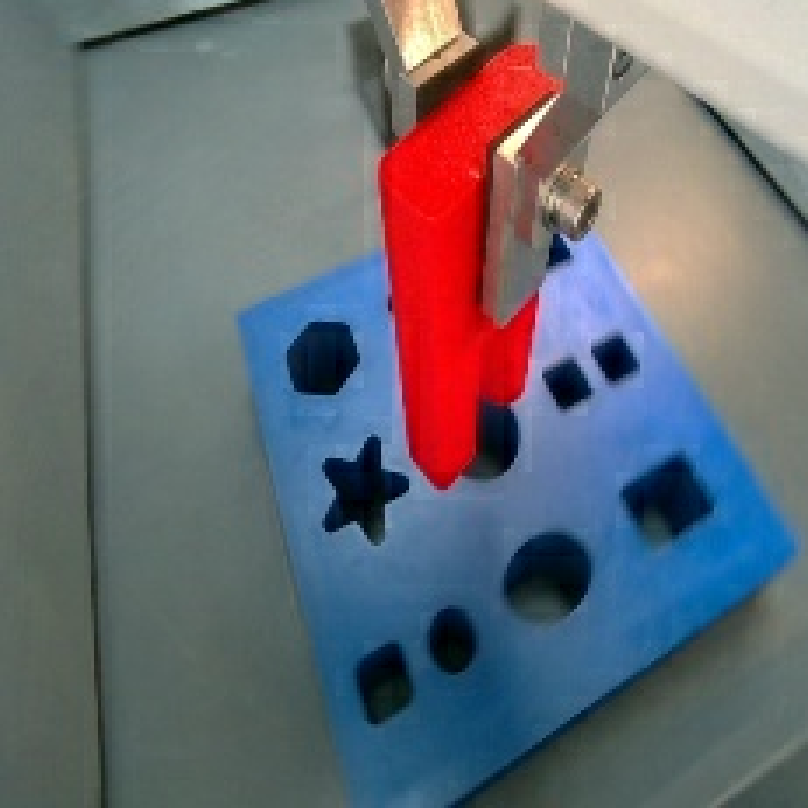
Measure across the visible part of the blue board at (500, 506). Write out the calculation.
Physical size ~ 23.4 cm
Edges: (290, 559), (735, 448)
Size in pixels = sqrt((735 - 290)**2 + (559 - 448)**2) = 459 px
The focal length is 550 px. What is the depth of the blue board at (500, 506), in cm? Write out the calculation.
Distance from the camera = focal length * physical size / size in pixels = 550 * 23.4 / 459 = 28.0 cm
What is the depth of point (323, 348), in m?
0.34
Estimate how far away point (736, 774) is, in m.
0.27
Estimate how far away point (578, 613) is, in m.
0.25
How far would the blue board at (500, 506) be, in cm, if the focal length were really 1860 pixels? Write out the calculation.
Distance from the camera = focal length * physical size / size in pixels = 1860 * 23.4 / 459 = 94.8 cm
